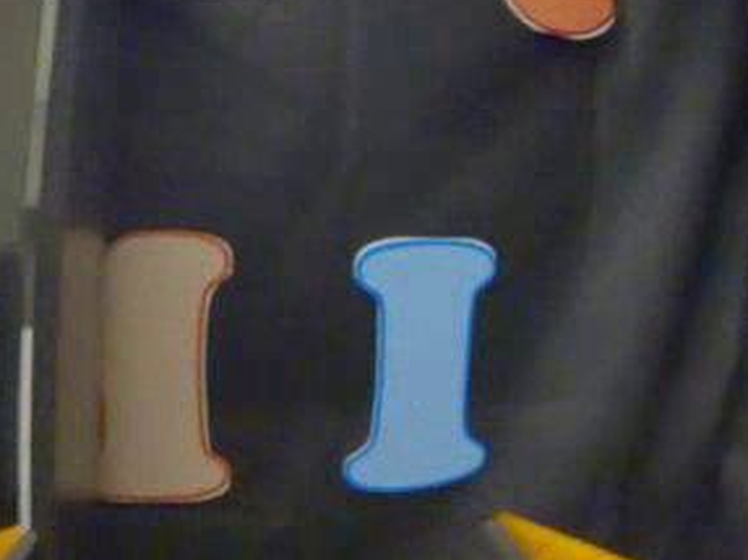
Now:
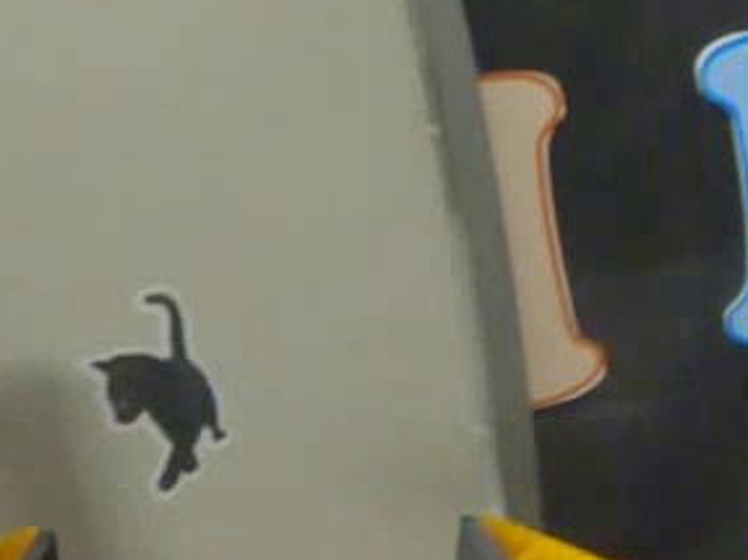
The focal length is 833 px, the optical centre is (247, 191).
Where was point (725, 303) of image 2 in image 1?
[347, 453]
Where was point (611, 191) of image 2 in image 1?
[261, 343]
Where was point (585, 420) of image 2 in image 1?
[199, 523]
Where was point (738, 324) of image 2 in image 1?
[356, 473]
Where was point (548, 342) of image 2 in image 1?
[172, 452]
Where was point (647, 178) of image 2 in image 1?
[295, 339]
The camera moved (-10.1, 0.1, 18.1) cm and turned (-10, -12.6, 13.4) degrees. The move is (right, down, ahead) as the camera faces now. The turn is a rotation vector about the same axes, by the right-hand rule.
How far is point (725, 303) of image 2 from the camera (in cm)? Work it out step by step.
Match in image 1: (347, 453)
Lens distortion: too large to triangulate
Depth ≈ 71.0 cm
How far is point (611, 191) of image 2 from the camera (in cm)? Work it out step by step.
Match in image 1: (261, 343)
Lens distortion: too large to triangulate
Depth ≈ 71.4 cm
